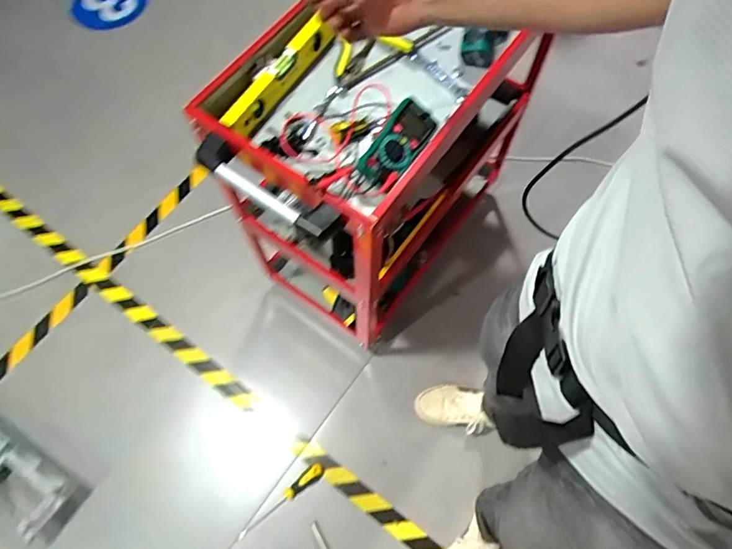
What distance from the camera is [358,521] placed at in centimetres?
114.7

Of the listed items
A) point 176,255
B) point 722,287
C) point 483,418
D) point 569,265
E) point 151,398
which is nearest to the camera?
point 722,287

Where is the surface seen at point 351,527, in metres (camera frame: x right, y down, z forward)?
(-0.034, 0.596, 1.141)

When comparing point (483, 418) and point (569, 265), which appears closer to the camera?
point (569, 265)

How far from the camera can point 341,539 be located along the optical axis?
112.9 cm

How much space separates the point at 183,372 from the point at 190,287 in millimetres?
252

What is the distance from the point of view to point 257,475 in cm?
139.6

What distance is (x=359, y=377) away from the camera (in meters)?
1.263

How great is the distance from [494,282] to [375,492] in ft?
2.089

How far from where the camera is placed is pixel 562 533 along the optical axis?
549 mm

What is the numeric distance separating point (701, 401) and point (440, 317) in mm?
1069

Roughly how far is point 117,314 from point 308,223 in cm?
93.9

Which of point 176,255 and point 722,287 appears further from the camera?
point 176,255

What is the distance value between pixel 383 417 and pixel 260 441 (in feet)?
1.316

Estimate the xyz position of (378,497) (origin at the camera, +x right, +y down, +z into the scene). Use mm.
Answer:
(30, 537, 1166)

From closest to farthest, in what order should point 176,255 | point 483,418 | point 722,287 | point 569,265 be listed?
point 722,287, point 569,265, point 483,418, point 176,255

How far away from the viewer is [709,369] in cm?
25.7

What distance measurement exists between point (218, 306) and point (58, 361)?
1.405 feet

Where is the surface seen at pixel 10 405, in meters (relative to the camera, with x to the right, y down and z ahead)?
(-0.903, 0.332, 1.230)

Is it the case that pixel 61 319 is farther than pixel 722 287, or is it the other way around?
pixel 61 319

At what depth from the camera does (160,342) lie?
132.9 cm

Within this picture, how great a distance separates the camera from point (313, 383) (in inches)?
55.76

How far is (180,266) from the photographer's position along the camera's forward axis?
4.674ft
